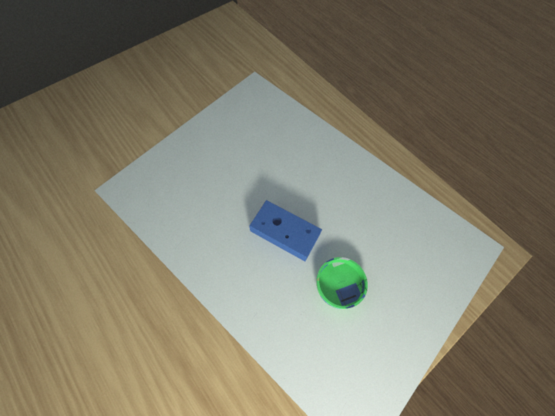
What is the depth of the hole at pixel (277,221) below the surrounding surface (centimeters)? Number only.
1.4
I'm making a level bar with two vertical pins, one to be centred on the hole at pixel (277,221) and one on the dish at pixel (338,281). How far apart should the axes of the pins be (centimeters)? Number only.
12.6
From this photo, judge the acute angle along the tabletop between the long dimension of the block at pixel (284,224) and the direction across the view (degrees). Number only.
30
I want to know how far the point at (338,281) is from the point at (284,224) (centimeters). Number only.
11.3
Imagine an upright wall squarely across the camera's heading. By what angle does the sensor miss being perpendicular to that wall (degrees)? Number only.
25
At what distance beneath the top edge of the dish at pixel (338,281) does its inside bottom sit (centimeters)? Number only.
1.3
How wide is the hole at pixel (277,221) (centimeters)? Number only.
1.4
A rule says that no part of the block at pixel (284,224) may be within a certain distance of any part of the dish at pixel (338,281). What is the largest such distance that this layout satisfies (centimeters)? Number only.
2.3
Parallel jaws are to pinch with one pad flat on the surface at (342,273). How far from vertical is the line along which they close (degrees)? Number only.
0
